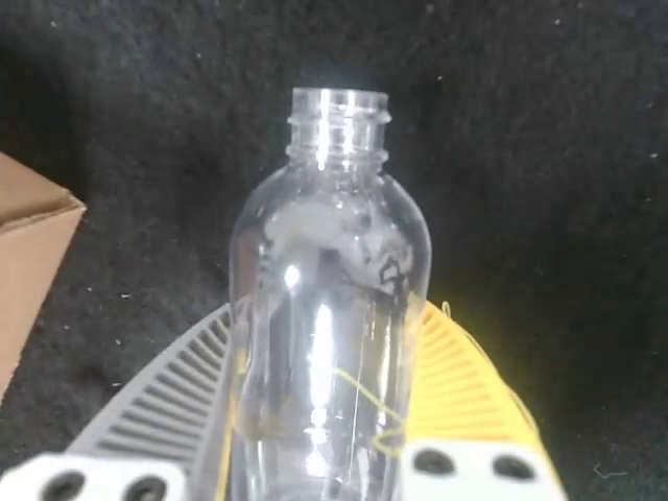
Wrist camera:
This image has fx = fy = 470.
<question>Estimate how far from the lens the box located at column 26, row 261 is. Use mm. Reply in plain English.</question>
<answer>Along the camera's viewing axis, the box located at column 26, row 261 is 112 mm out.</answer>
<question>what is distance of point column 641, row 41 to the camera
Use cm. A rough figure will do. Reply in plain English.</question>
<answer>The distance from the camera to point column 641, row 41 is 11 cm.</answer>
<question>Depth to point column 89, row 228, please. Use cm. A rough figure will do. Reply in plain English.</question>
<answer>The estimated depth of point column 89, row 228 from the camera is 13 cm.</answer>
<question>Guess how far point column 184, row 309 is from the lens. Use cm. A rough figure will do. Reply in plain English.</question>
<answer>Point column 184, row 309 sits 13 cm from the camera.</answer>
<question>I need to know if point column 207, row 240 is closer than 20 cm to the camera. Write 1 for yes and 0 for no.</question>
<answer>1</answer>
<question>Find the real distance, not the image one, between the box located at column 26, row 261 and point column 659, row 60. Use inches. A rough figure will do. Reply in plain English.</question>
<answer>A straight line from the box located at column 26, row 261 to point column 659, row 60 would be 6 in long.</answer>
